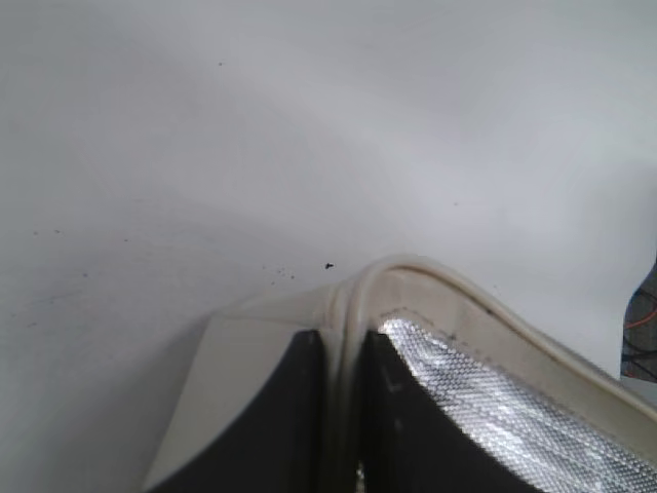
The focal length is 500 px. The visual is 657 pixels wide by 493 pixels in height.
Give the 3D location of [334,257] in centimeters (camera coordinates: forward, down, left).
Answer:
(28.4, 1.6, -0.3)

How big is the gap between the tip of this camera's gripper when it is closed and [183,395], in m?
0.144

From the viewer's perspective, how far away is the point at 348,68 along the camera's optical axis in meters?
0.316

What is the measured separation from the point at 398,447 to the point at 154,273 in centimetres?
20.3

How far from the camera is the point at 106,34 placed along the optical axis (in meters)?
0.274

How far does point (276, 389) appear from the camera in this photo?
0.090 m

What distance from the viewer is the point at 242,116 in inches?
11.25

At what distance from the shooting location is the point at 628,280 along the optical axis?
1.153ft

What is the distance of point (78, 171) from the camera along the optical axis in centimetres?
25.3

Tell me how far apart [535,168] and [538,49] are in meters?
0.096

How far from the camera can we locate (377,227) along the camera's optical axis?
0.976 ft

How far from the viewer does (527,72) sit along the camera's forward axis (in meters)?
0.367

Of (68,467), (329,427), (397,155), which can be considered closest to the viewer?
(329,427)

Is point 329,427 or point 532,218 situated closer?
point 329,427

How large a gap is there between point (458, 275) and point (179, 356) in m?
0.167

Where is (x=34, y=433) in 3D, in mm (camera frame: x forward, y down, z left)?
(222, 89, 128)

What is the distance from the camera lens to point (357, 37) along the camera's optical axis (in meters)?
0.324

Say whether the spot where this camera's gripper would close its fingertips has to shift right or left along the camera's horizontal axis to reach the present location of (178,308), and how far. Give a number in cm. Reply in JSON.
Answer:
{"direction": "left", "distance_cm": 7.7}

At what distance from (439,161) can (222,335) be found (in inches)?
6.86

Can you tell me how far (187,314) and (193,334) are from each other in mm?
10

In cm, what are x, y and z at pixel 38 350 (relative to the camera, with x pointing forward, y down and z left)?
(23.0, 5.5, 13.1)

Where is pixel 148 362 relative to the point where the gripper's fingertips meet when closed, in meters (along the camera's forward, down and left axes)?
(0.120, 0.027, 0.088)

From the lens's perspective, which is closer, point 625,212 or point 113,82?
point 113,82

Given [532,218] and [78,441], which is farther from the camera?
[532,218]

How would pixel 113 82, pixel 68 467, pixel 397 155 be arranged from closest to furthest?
pixel 68 467
pixel 113 82
pixel 397 155

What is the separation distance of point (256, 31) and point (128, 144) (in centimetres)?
10.2

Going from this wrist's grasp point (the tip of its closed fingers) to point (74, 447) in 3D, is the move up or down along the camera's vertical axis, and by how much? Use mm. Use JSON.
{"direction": "down", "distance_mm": 61}
